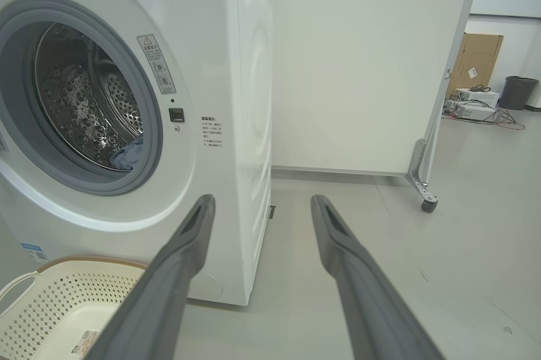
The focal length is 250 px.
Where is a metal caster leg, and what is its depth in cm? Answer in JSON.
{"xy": [430, 201], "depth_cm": 83.9}
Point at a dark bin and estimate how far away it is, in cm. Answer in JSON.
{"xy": [519, 85], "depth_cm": 207.8}
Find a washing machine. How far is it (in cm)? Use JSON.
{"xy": [109, 91], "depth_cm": 68.0}
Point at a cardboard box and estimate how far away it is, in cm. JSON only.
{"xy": [477, 56], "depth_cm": 217.5}
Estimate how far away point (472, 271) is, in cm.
63.3
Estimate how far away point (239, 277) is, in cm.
48.5
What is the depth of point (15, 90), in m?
0.41
